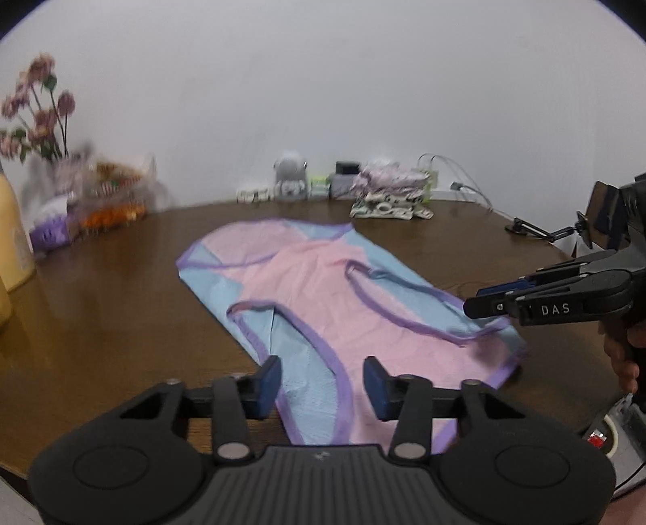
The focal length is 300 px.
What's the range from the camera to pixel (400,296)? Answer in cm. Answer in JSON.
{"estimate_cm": 34.3}
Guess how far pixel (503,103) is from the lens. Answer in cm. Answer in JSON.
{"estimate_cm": 70.9}
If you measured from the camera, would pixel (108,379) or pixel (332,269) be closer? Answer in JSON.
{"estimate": "pixel (108,379)"}
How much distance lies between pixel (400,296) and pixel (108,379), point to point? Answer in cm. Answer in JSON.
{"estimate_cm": 32.8}
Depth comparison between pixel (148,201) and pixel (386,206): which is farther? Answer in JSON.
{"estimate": "pixel (148,201)"}
